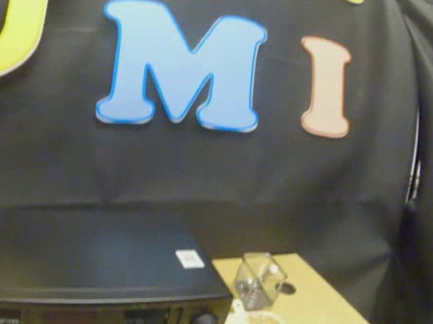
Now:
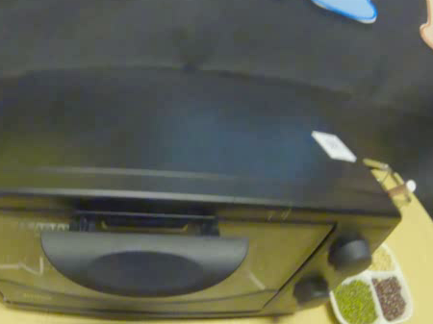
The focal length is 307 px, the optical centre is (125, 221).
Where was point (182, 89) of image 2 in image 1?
[94, 232]
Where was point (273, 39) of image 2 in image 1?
[174, 167]
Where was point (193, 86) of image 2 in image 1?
[103, 227]
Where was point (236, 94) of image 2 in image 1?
[131, 232]
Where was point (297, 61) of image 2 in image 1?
[195, 181]
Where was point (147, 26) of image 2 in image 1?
[76, 166]
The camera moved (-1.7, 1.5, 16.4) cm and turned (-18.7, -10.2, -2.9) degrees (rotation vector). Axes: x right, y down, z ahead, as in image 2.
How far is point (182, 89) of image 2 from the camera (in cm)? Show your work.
In image 1: (94, 232)
Lens distortion: too large to triangulate
Estimated depth ≈ 26.1 cm
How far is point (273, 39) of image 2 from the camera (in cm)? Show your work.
In image 1: (174, 167)
Lens distortion: too large to triangulate
Estimated depth ≈ 36.4 cm
